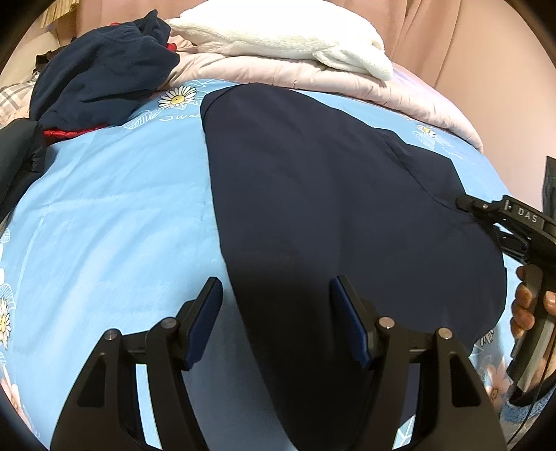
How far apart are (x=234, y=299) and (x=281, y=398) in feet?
0.250

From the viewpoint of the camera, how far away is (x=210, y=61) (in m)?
0.335

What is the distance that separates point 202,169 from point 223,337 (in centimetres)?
16.7

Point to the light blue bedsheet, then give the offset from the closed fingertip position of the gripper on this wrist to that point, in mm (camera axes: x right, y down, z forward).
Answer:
(104, 215), offset (-175, -45, 34)

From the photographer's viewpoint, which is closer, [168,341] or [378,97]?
[168,341]

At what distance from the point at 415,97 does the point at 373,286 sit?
59.9 cm

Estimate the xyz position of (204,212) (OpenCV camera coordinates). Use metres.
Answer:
(-0.064, -0.011, 0.182)

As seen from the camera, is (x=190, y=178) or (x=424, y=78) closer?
(x=190, y=178)

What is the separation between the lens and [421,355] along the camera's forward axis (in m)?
0.058

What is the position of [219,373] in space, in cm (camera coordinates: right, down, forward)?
(-3.7, 9.6, 11.0)

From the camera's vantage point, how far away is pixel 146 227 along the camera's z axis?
0.541ft

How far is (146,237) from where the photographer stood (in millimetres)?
159

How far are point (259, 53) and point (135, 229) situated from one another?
0.428m

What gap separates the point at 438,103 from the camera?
45.3cm

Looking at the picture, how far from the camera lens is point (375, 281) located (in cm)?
13.9

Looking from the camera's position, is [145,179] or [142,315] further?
[145,179]

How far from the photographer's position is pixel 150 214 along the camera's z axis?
0.568ft

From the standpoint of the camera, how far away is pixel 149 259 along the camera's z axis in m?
0.149
